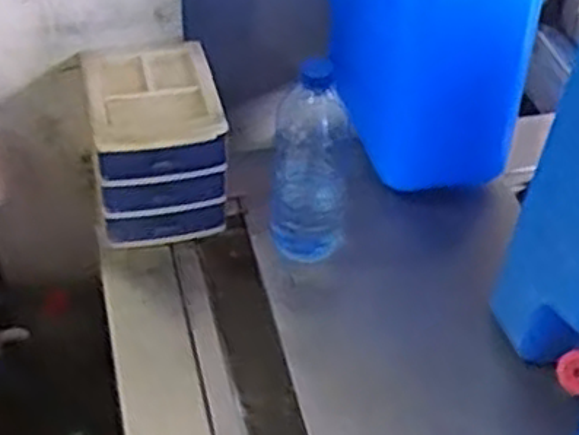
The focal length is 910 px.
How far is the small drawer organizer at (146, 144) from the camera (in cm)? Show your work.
Edges: (158, 45), (157, 245)
Actual span: about 22.6 cm
Apparent span = sqrt((158 - 157)^2 + (245 - 45)^2) = 200 px
Depth = focal length * actual span / apparent span = 910 * 22.6 / 200 = 102.8 cm
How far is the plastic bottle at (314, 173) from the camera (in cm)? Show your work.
Edges: (314, 57), (304, 263)
Actual span: about 21.9 cm
Apparent span = sqrt((314 - 304)^2 + (263 - 57)^2) = 206 px
Depth = focal length * actual span / apparent span = 910 * 21.9 / 206 = 96.7 cm
